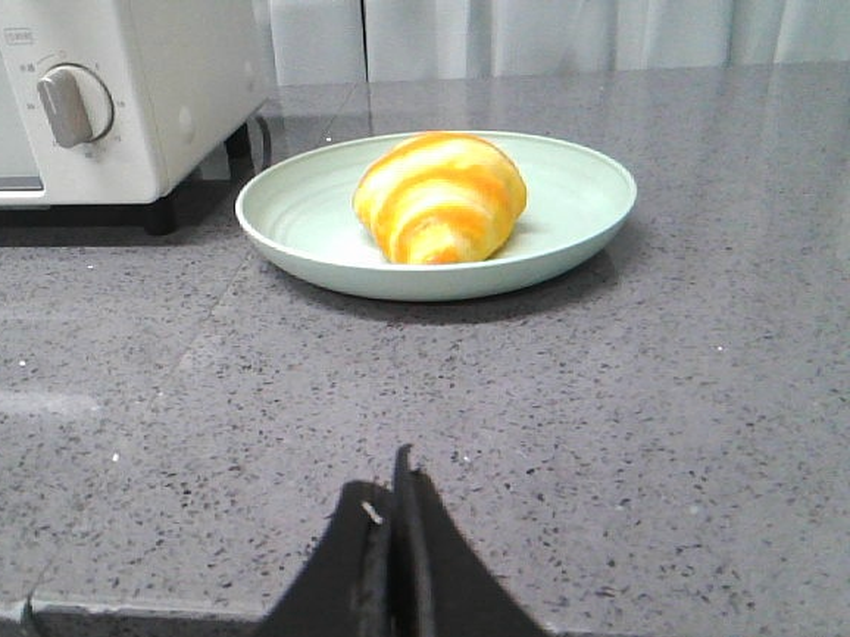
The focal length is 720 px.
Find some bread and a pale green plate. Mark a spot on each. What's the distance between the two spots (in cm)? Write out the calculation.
Bread: at (443, 199), depth ≈ 31.8 cm
Pale green plate: at (293, 209), depth ≈ 39.8 cm
Difference in the image plane ≈ 7.5 cm
Depth difference = 39.8 - 31.8 = 8.0 cm
Total distance = sqrt(difference in the image plane^2 + depth difference^2) = sqrt(7.5^2 + 8.0^2) = 11.0 cm
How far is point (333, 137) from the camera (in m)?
0.560
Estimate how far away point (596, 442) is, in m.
0.231
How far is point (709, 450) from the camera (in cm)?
22.4
